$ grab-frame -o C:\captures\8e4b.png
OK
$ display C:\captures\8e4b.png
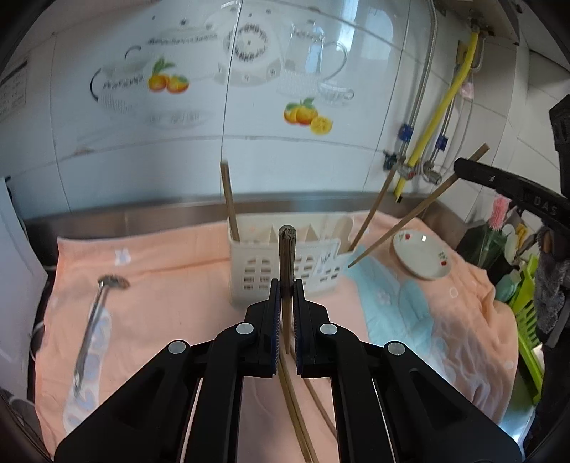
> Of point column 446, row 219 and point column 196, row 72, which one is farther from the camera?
point column 446, row 219
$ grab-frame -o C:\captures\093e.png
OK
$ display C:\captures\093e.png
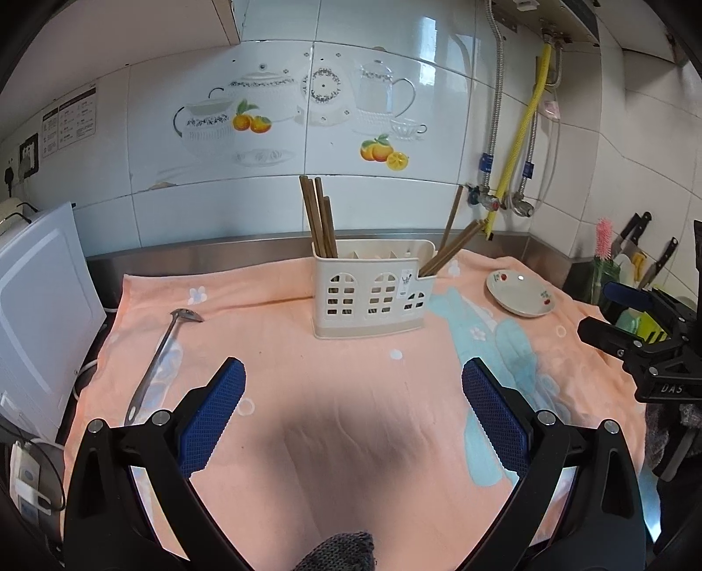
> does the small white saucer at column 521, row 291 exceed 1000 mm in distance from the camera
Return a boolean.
false
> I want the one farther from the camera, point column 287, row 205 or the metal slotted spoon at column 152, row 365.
point column 287, row 205
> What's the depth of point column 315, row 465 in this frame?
approximately 246 mm
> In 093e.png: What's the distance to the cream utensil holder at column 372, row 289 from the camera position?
approximately 391 mm
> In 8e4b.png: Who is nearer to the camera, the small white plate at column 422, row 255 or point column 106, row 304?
point column 106, row 304
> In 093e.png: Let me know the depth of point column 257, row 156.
approximately 400 mm
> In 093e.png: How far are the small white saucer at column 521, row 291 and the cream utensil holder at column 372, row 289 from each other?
approximately 434 mm
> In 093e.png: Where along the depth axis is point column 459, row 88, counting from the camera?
approximately 418 mm
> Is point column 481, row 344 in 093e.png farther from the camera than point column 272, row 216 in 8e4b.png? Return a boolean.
true
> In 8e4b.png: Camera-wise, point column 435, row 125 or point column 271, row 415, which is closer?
point column 271, row 415
